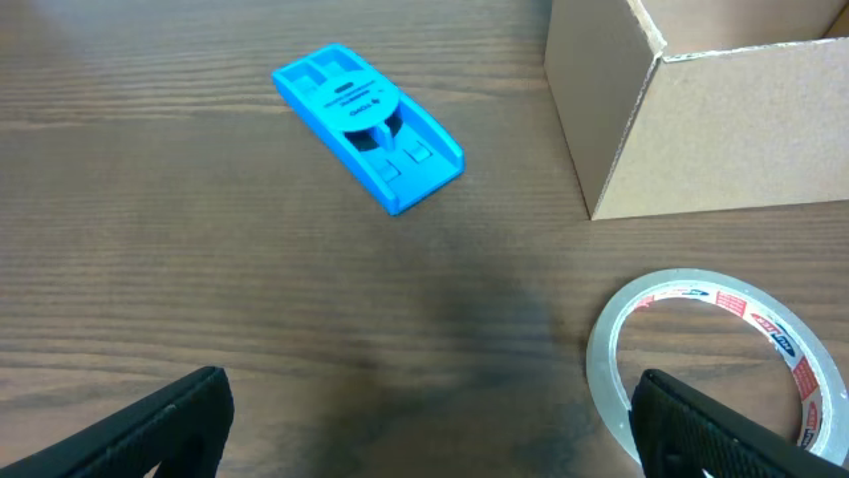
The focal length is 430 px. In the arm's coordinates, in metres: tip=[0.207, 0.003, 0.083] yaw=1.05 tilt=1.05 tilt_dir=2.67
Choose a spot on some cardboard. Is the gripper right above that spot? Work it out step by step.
Cardboard: at (703, 108)
Going straight down, the gripper lands at: (441, 453)
Offset right in the picture ≈ 0.106 m
Offset up in the picture ≈ 0.110 m
Picture right, in the arm's axes = (cos(yaw), sin(yaw)) = (cos(1.05), sin(1.05)) = (0.498, 0.867)
Picture up, in the arm's axes = (-sin(yaw), cos(yaw)) = (-0.867, 0.498)
Move = offset right · picture right + offset up · picture up = 0.106 · (0.498, 0.867) + 0.110 · (-0.867, 0.498) = (-0.043, 0.147) m
New position = tip + move = (0.207, 0.003) + (-0.043, 0.147) = (0.164, 0.150) m
Distance to move = √((-0.043)² + 0.147²) = 0.153 m
Lined up (within 0.02 m)? 0.153 ≥ 0.02, so no
